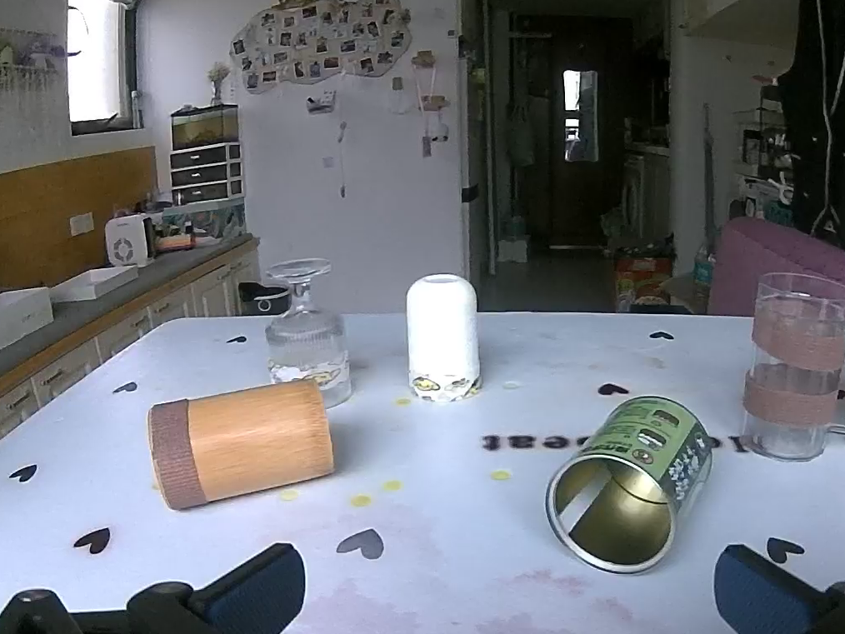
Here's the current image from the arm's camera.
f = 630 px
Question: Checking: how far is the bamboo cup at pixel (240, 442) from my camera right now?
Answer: 36.2 centimetres.

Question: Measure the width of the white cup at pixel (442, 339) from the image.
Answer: 6.0 centimetres.

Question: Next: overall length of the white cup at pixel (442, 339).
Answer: 10.6 centimetres.

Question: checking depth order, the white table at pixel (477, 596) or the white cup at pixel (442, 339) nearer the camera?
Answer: The white table.

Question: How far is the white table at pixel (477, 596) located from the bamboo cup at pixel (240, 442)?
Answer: 17.5 centimetres.

